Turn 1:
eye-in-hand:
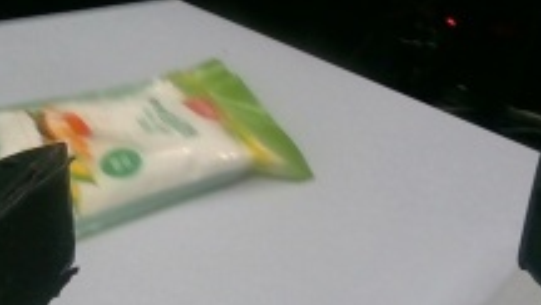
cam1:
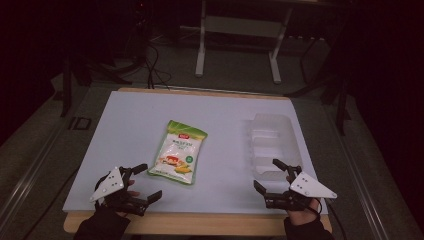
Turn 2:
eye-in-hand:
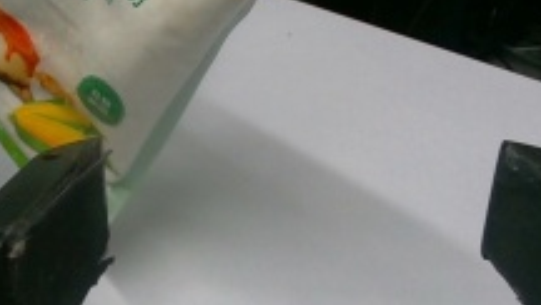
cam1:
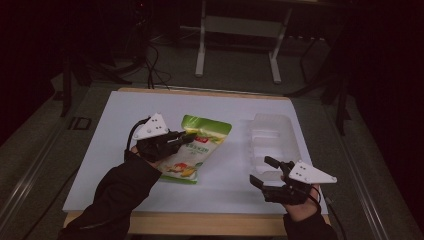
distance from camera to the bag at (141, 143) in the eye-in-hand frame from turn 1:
14 in
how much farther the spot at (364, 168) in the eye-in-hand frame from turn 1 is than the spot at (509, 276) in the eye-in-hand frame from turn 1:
4 in
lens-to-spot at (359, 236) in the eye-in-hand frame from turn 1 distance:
14 in
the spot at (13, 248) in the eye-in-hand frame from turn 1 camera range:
3 in
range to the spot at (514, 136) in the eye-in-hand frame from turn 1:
81 in
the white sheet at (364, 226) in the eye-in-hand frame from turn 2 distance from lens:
14 in
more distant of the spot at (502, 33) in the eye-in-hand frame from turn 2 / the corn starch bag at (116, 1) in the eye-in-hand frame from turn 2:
the spot at (502, 33) in the eye-in-hand frame from turn 2
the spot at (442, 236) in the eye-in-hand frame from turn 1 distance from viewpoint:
15 in
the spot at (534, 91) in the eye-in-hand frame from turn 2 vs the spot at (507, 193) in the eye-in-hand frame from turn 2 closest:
the spot at (507, 193) in the eye-in-hand frame from turn 2
